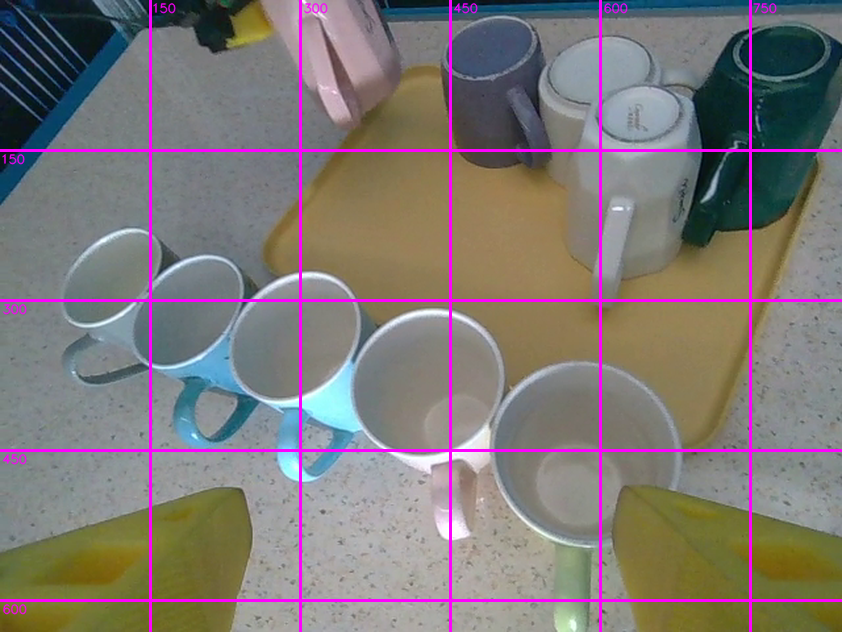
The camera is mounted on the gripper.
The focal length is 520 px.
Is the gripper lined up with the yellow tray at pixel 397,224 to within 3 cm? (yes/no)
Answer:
no
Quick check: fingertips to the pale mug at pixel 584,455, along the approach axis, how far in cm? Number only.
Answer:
18.5
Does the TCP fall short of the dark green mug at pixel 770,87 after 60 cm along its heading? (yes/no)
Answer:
no
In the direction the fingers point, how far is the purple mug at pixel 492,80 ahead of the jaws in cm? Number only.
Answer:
34.4
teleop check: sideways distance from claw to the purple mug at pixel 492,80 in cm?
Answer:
4.8 to the right
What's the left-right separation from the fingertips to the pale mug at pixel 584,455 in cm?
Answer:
9.9 to the right
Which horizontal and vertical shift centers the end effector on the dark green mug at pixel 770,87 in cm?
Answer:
18.8 to the right, 6.3 up
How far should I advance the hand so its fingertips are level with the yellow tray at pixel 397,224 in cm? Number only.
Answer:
36.7
